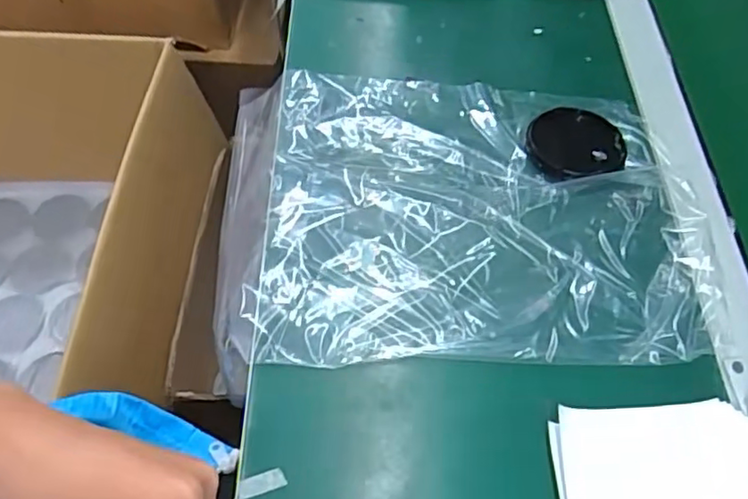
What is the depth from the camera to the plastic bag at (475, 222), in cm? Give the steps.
Edge pixels: (242, 313), (702, 313)
Physical size parallel to the image plane ~ 33.3 cm
Size in the image = 702 - 242 = 460 px
Focal length ~ 630 px
Distance from the camera = focal length * physical size / size in the image = 630 * 33.3 / 460 = 45.6 cm
